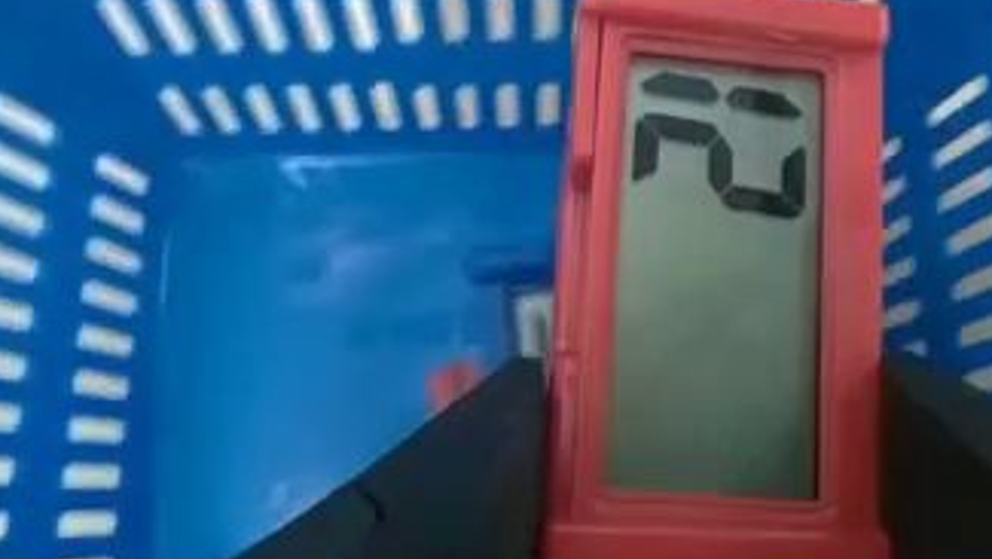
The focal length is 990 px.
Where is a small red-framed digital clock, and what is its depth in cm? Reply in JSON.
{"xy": [718, 340], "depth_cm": 10.5}
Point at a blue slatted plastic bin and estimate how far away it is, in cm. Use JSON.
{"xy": [224, 135], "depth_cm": 17.6}
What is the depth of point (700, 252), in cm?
10.8
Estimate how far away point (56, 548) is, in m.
0.142
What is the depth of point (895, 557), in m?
0.096
